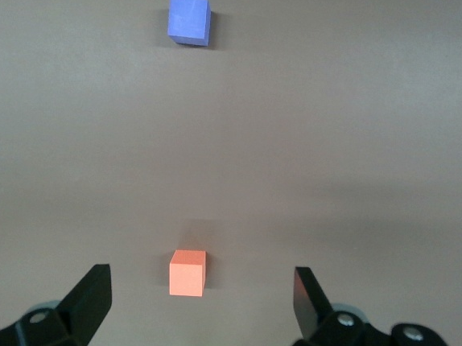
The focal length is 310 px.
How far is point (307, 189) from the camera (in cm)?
58.9
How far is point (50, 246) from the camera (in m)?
0.627
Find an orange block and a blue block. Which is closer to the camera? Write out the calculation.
Orange block: at (188, 262), depth ≈ 57.1 cm
Blue block: at (190, 13), depth ≈ 48.8 cm
Depths: 48.8 < 57.1
Answer: blue block
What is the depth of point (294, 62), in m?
0.552
